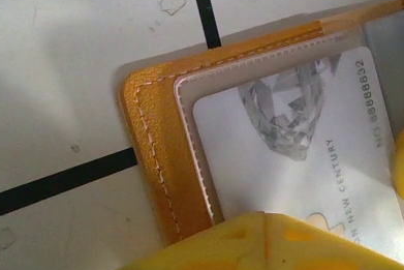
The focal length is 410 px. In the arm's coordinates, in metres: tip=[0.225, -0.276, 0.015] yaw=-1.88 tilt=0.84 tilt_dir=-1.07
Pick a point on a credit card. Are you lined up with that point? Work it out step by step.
Credit card: pixel (328, 166)
Going straight down, the gripper lands at: (241, 228)
Offset right in the image ≈ 0.021 m
Offset up in the image ≈ 0.014 m
Image right, in the arm's axes = (cos(yaw), sin(yaw)) = (cos(-1.88), sin(-1.88)) = (-0.304, -0.953)
Image up, in the arm's axes = (-sin(yaw), cos(yaw)) = (0.953, -0.304)
Move = offset right × image right + offset up × image up = 0.021 × (-0.304, -0.953) + 0.014 × (0.953, -0.304) = (0.007, -0.024) m
Goal = tip + move = (0.225, -0.276) + (0.007, -0.024) = (0.232, -0.300) m
Length of the move = √(0.007² + (-0.024)²) = 0.025 m
Lined up (within 0.02 m)? 0.025 ≥ 0.02, so no
